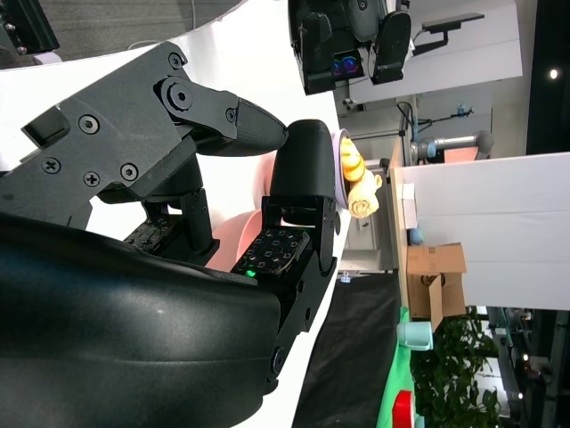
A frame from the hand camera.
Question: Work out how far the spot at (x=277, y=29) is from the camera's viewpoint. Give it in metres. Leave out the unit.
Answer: 0.573

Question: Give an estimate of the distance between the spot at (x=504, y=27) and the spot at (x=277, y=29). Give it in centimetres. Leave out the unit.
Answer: 208.2

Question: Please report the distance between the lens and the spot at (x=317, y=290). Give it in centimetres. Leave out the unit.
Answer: 12.6

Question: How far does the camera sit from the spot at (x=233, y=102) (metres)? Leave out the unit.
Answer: 0.106

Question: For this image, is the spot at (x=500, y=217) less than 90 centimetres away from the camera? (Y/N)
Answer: N

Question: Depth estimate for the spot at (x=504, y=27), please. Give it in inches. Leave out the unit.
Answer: 79.3

